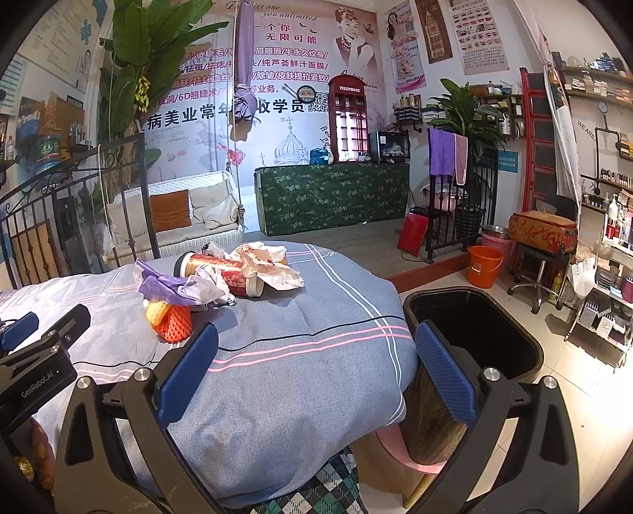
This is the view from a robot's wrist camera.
<question>what is distance of the spot at (294, 148) to the camera
No need to be exact. Write numbers in words.</question>
<answer>Two hundred seventy-five centimetres</answer>
<question>Between the spot at (298, 269) and the spot at (289, 140), what's closest to the camera?</question>
<answer>The spot at (298, 269)</answer>
<question>Compare the depth of the spot at (116, 322) and the spot at (313, 403). Which is farther?</question>
<answer>The spot at (116, 322)</answer>
<question>How far do you reckon the spot at (526, 213) is from the spot at (342, 106)? No need to be exact. Write numbers in words.</question>
<answer>Two hundred forty-seven centimetres</answer>
<question>Compute the depth of the spot at (526, 213) in camera coordinates. No need to be exact. Write numbers in words.</question>
<answer>One hundred twenty-three centimetres</answer>
<question>Camera-to-spot at (342, 106) range? No need to be exact. Write numbers in words.</question>
<answer>Two hundred sixty-nine centimetres</answer>
